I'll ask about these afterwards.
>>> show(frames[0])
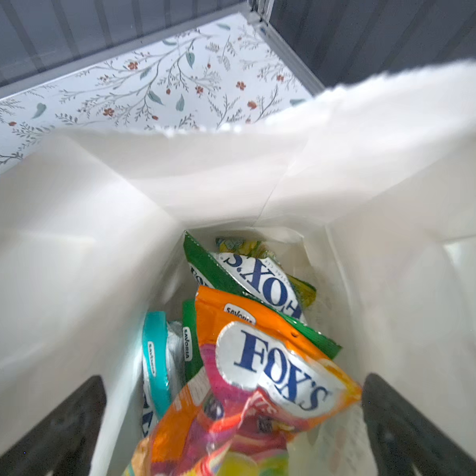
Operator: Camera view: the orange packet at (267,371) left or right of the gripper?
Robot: right
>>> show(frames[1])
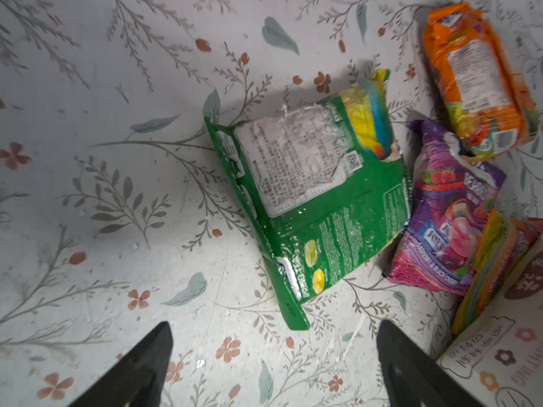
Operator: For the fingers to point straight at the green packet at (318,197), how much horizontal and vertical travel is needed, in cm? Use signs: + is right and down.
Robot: (3.0, -2.5)
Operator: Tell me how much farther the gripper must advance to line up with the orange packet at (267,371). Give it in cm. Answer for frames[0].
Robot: 4.3
